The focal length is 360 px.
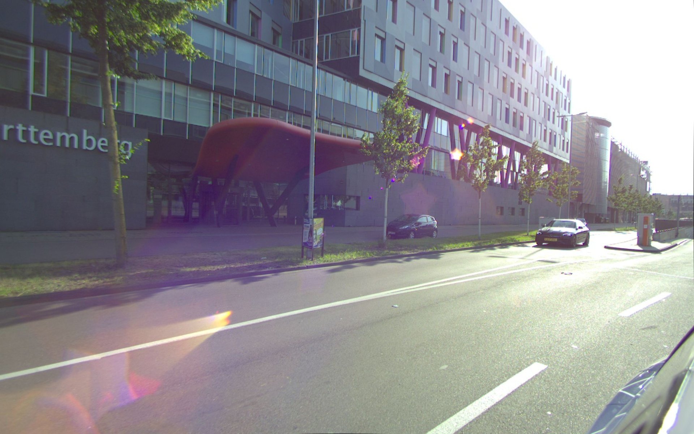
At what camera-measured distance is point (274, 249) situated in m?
11.8

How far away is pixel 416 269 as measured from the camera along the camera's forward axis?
9442 millimetres

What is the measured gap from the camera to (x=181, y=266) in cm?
839

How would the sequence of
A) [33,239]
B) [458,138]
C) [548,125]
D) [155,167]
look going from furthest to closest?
[548,125] > [458,138] > [155,167] > [33,239]

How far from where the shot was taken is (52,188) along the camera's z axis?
50.9ft

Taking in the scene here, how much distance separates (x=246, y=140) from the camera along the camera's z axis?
1847cm

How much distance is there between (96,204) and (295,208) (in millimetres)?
14035

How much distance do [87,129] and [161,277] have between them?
12972 millimetres

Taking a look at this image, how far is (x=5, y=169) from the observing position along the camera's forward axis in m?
14.5

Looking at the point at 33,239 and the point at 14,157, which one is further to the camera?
the point at 14,157

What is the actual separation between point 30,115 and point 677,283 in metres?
22.3

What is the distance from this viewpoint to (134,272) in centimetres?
763

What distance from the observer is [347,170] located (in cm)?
2797

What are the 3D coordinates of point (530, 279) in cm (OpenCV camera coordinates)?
(439, 149, 837)

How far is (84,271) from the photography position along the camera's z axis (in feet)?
24.6

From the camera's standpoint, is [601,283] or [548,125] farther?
[548,125]

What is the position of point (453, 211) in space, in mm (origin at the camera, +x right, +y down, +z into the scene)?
(12237, -180, 39501)

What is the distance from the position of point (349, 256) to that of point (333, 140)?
33.1ft

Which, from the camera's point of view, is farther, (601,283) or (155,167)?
(155,167)

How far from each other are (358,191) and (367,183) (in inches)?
48.9

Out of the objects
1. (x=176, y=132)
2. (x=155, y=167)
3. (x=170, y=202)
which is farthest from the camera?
(x=155, y=167)

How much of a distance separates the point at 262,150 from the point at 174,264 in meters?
12.7

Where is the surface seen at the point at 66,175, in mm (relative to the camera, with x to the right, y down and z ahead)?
(-12192, -1567, 15868)
